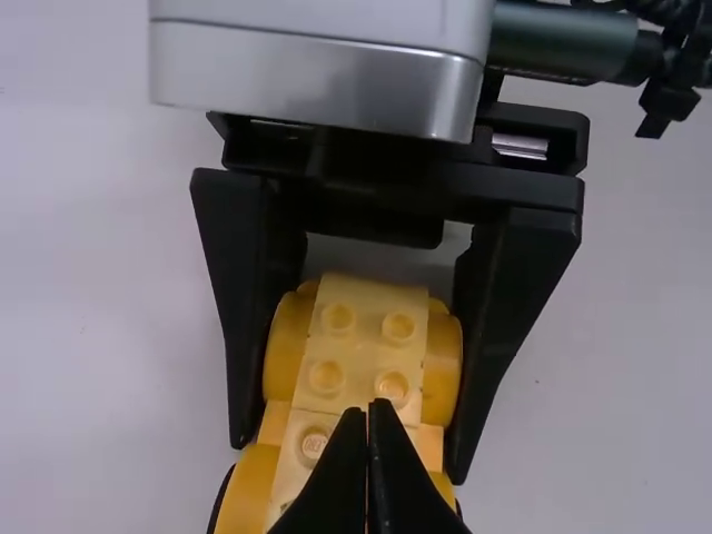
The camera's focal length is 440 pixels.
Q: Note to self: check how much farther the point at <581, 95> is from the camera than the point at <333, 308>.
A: 12.6 centimeters
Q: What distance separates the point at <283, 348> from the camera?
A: 11.7 centimeters
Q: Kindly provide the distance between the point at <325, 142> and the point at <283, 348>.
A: 5.5 centimeters
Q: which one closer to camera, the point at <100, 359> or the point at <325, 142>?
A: the point at <325, 142>
